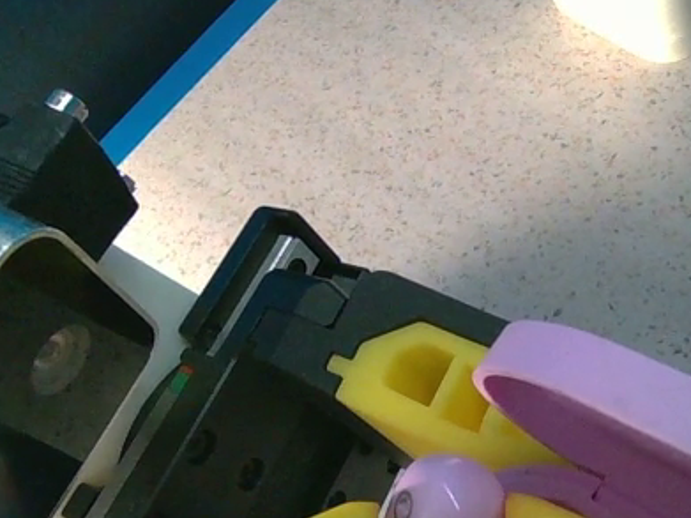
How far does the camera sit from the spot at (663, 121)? 36.3 centimetres.
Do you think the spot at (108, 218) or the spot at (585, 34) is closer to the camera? The spot at (108, 218).
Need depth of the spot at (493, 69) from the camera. 44.5 centimetres.
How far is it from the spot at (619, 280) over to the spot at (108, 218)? 28.2 centimetres.
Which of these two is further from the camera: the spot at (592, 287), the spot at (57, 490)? The spot at (592, 287).
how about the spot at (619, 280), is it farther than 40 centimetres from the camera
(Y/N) N.
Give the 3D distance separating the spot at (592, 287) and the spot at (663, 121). 10.6 centimetres.
